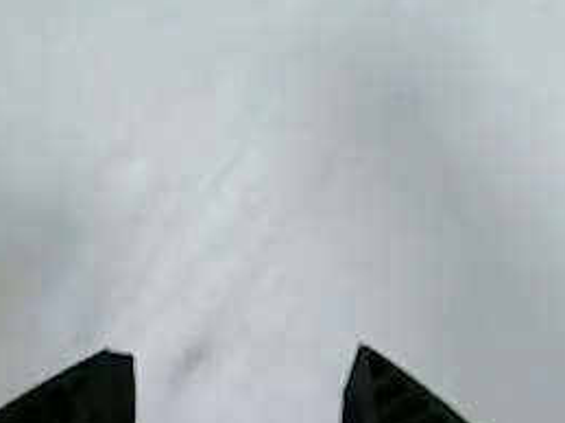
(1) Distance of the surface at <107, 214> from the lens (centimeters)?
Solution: 19.2
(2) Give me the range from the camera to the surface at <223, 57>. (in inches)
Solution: 8.6
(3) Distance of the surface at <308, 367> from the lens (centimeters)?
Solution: 19.4
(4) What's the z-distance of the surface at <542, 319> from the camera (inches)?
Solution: 8.6
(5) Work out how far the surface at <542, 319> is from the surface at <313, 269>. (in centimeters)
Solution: 5.2
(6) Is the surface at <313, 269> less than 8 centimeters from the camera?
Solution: No
